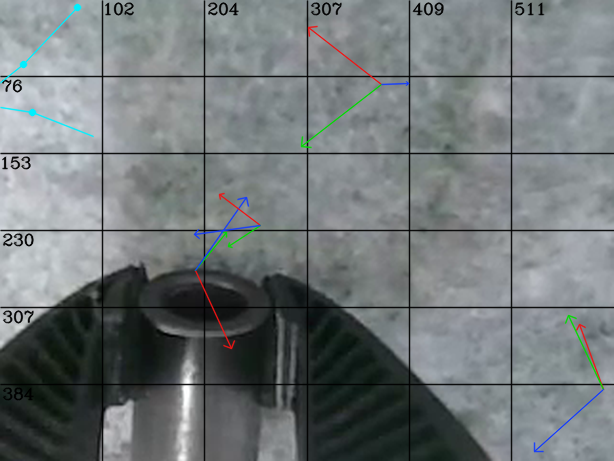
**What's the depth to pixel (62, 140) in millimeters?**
Approx. 118 mm.

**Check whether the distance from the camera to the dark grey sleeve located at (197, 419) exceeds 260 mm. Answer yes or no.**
No.

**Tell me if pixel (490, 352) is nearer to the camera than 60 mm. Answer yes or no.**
No.

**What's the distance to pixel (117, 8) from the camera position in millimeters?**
Approx. 110 mm.

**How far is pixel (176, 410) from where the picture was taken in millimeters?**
Approx. 114 mm.

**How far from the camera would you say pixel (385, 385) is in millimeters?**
Approx. 106 mm.

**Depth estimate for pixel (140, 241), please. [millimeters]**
Approx. 126 mm.

